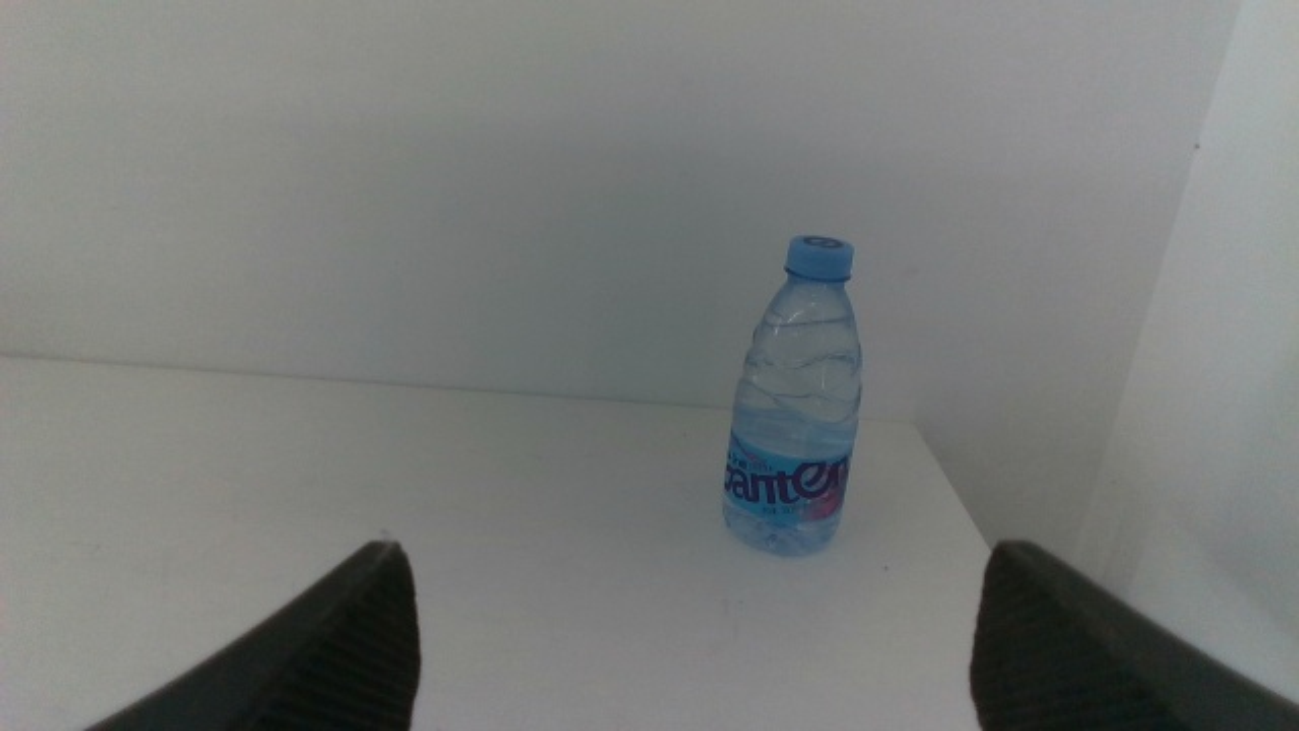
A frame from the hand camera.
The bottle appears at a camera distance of 0.440m.
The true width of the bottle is 0.060m.
